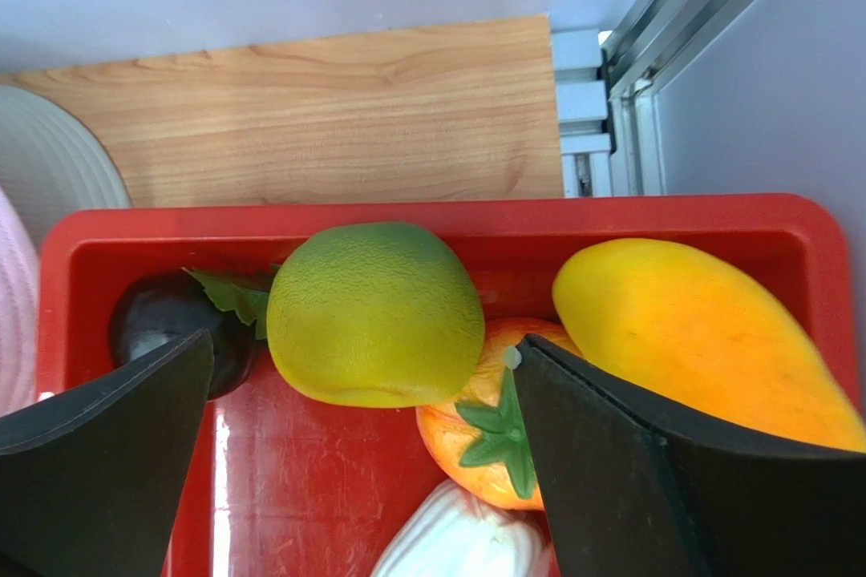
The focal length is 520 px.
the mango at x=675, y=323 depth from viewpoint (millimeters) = 154
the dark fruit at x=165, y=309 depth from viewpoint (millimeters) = 213
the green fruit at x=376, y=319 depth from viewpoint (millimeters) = 148
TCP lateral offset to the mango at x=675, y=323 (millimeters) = right: 95
